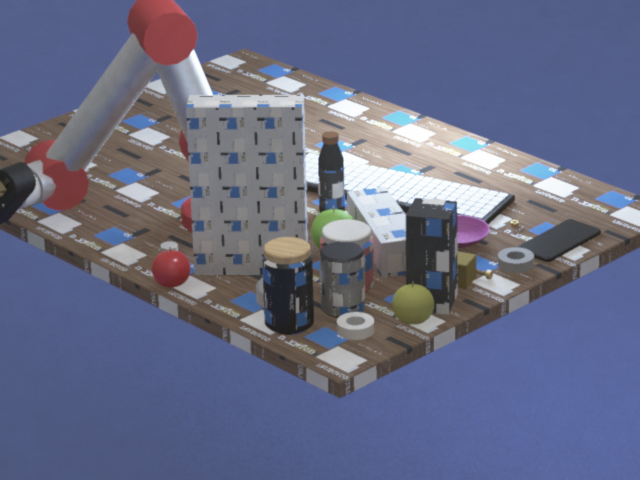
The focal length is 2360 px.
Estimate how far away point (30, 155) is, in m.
4.280
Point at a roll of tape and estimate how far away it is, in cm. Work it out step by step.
Location: (355, 326)
Edges: (337, 326), (373, 326)
Size in pixels = 373 - 337 = 36 px
Physical size ~ 5.9 cm
Distance from the camera = focal length * physical size / size in pixels = 2360 * 5.9 / 36 = 386.8 cm
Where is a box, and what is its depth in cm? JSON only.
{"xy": [382, 228], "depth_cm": 406.8}
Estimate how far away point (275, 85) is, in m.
4.836
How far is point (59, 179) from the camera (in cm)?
422.1
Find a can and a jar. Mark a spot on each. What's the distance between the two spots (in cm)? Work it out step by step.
Can: at (342, 278), depth ~ 388.2 cm
Jar: at (288, 286), depth ~ 382.6 cm
Offset across the image ~ 8.9 cm
Depth offset = 388.2 - 382.6 = 5.6 cm
Total distance = sqrt(offset across the image**2 + depth offset**2) = sqrt(8.9**2 + 5.6**2) = 10.5 cm
